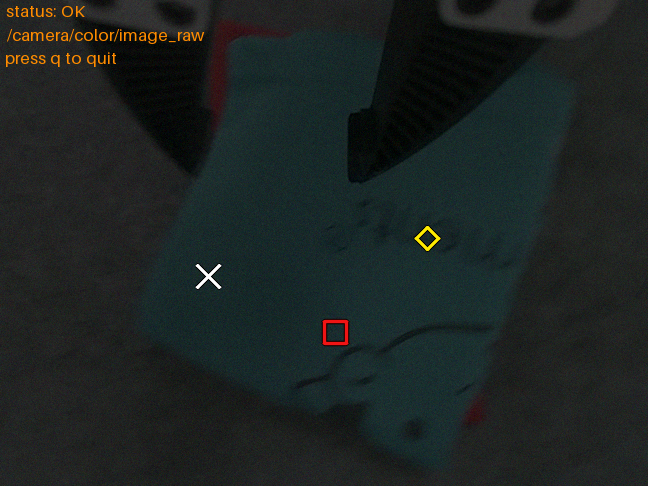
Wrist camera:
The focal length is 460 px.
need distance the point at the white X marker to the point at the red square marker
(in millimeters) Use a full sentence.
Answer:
The point at the white X marker and the point at the red square marker sit about 60 millimeters from each other.
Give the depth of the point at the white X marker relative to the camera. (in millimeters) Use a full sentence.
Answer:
The point at the white X marker sits 198 millimeters from the camera.
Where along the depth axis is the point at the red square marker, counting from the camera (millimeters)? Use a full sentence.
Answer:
The point at the red square marker lies at roughly 191 millimeters from the camera.
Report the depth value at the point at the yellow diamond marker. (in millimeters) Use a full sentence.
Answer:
The estimated depth of the point at the yellow diamond marker from the camera is 189 millimeters.
